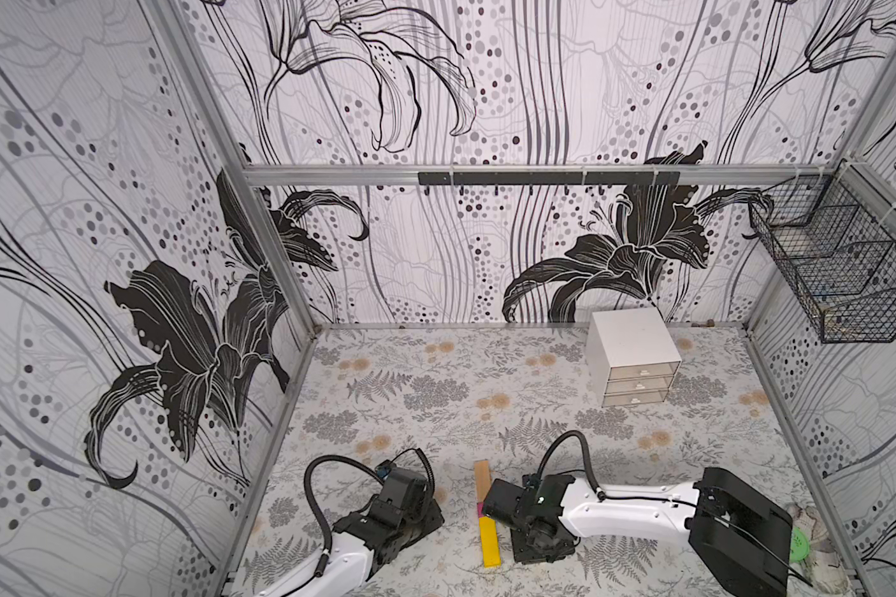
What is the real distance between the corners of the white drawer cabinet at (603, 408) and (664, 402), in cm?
14.9
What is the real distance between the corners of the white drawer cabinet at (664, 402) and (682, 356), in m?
0.143
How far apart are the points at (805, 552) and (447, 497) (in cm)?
65.8
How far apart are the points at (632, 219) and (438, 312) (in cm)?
54.1
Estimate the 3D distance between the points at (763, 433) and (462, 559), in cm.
70.0
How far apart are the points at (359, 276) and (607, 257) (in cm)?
61.2
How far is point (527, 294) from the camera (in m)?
1.204
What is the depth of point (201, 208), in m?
0.841
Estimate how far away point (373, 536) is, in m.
0.618
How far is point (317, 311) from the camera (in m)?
1.237
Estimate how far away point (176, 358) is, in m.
0.774
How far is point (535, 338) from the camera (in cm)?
121.8
